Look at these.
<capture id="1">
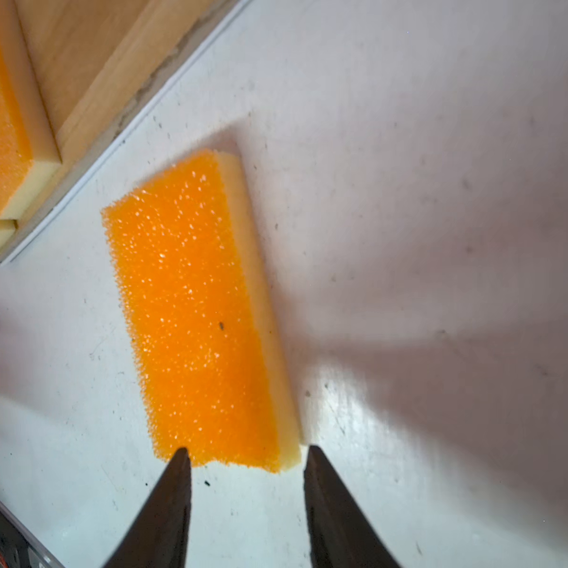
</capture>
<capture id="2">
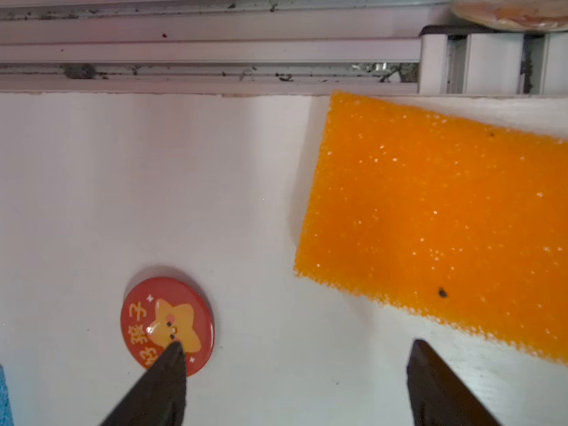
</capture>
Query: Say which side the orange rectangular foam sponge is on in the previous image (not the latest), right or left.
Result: Left
